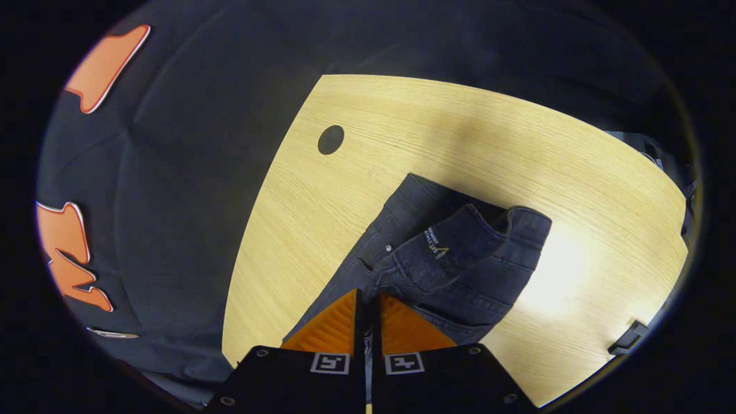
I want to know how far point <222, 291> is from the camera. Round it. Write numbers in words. nineteen inches
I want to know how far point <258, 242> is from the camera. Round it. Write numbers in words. sixteen inches
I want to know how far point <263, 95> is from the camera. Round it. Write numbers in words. thirteen inches
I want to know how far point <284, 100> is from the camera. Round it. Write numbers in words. fourteen inches
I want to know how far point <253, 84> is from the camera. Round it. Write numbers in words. twelve inches
